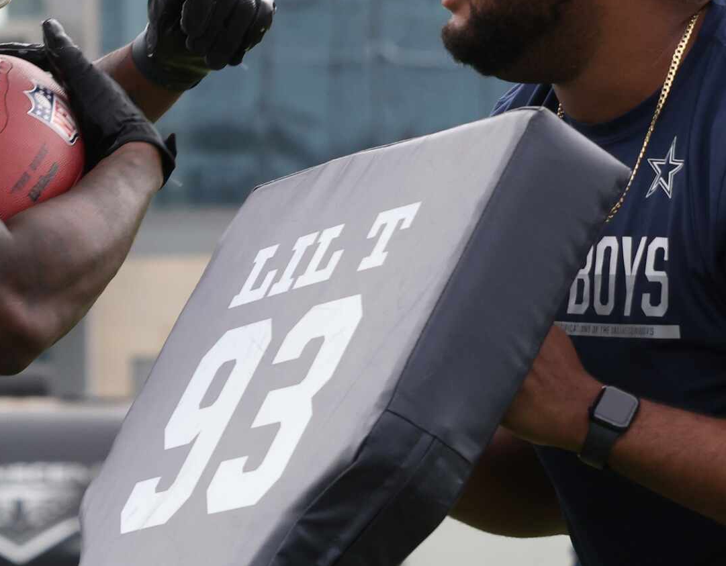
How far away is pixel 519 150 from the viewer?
18.2 ft

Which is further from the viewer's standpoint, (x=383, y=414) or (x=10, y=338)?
(x=10, y=338)

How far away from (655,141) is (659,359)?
1.01ft

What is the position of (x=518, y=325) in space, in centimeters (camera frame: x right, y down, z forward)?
(19, 5, 544)

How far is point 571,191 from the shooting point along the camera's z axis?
5.53m

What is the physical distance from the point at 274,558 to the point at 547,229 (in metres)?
0.57

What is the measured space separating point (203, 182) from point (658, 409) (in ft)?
190

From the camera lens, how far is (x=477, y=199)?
5526 mm

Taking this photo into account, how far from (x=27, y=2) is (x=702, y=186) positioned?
2342 inches

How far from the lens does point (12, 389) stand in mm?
44520

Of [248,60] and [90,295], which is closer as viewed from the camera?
[90,295]

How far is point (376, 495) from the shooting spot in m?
5.28

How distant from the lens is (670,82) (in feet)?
20.9

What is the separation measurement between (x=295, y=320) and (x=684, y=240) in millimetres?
575

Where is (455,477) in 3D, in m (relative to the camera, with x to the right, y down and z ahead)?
(0.11, 0.23, 5.31)

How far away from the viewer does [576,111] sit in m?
6.69

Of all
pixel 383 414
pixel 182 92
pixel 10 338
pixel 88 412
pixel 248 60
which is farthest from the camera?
pixel 248 60

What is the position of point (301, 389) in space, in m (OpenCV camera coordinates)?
(-0.08, 0.14, 5.79)

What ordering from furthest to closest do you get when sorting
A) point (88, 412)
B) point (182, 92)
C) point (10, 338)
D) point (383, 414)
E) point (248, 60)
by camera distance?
1. point (248, 60)
2. point (88, 412)
3. point (182, 92)
4. point (10, 338)
5. point (383, 414)

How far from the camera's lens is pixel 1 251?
6.16m

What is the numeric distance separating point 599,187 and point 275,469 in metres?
0.53

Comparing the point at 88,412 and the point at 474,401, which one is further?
the point at 88,412

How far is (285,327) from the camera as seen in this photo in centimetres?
626
